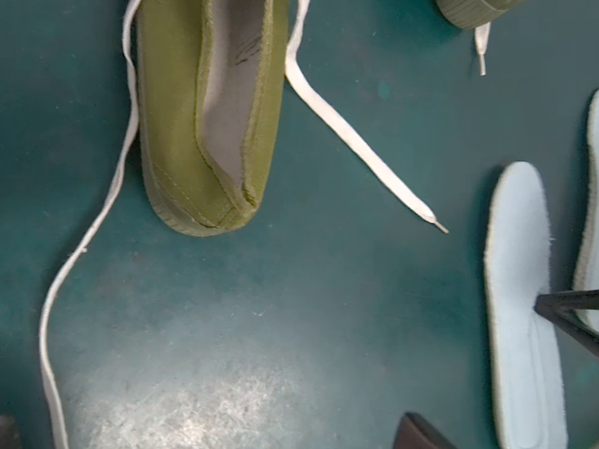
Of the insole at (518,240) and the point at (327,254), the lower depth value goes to the point at (327,254).
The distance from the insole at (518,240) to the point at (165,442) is 33.8 centimetres.
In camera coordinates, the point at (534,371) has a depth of 40.5 centimetres.
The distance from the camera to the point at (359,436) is 30.3 centimetres.
